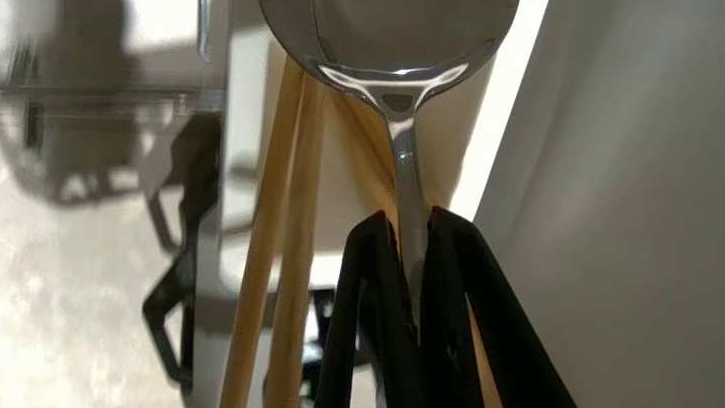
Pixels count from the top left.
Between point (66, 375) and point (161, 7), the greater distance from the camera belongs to point (66, 375).
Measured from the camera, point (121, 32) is 70.9 cm away.
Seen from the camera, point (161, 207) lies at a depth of 83.3 cm.
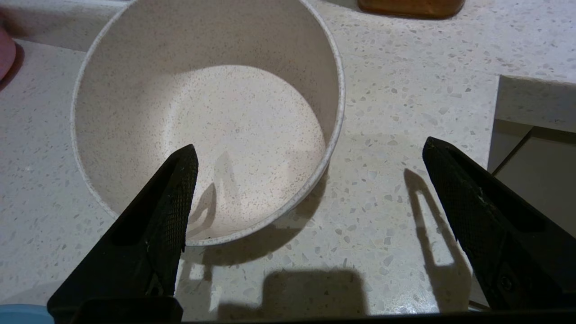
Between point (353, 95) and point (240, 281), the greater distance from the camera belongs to point (353, 95).
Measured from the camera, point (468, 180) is 9.6 cm away.
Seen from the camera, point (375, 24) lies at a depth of 21.1 cm.
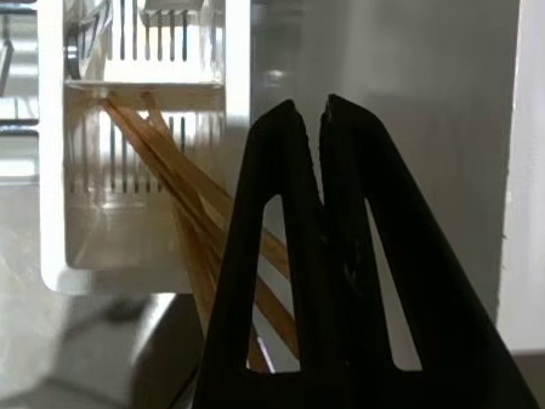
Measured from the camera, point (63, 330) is 85.8 cm away.
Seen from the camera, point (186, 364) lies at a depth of 87.8 cm.
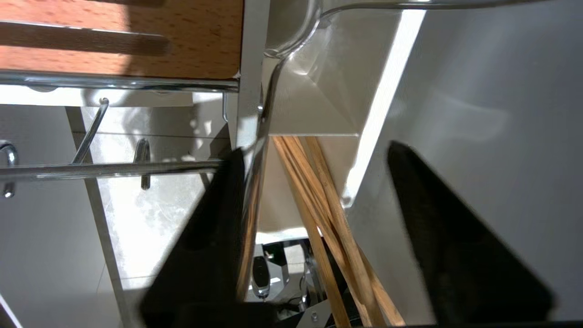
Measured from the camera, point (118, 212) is 85.6 cm away.
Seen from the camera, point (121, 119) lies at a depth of 70.1 cm.
